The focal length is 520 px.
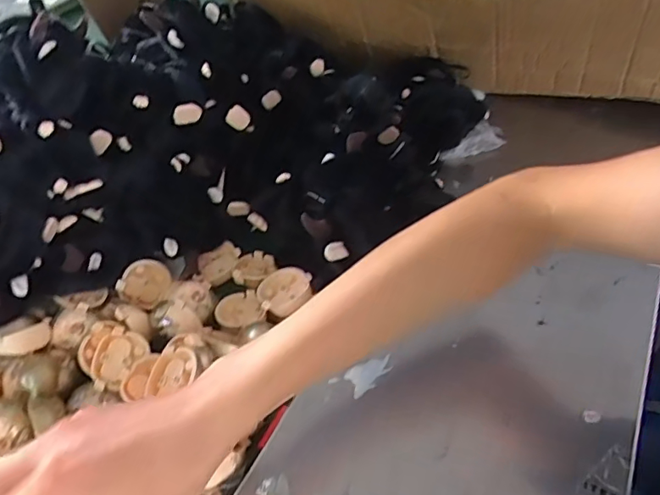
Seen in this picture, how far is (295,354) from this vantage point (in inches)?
12.31

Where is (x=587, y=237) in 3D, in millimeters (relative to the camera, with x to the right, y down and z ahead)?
(163, -6, 327)

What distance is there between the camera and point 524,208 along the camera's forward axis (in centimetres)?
33.9

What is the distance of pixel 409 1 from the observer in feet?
1.83

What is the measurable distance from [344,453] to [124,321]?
221mm

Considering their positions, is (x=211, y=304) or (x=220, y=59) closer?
(x=211, y=304)

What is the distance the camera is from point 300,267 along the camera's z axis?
1.607 feet

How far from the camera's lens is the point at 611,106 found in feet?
2.13

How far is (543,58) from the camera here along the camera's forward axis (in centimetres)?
59.7

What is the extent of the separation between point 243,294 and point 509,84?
43.1 centimetres

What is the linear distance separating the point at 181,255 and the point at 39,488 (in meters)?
0.27

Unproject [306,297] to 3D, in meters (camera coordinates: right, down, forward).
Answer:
(-0.022, 0.046, 0.469)

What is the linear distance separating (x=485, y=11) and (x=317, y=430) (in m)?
0.45

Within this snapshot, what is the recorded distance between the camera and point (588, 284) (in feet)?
1.56

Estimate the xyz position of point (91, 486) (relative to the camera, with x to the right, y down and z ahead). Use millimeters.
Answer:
(-125, 125, 270)

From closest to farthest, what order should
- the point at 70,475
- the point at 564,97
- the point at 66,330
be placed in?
the point at 70,475
the point at 66,330
the point at 564,97

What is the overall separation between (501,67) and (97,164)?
1.545 feet

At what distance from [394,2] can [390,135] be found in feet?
0.47

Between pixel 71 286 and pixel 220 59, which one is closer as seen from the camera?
pixel 71 286

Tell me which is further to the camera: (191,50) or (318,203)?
(191,50)

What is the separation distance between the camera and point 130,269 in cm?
49.1

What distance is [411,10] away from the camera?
0.57 meters

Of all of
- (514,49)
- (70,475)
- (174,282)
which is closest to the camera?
(70,475)
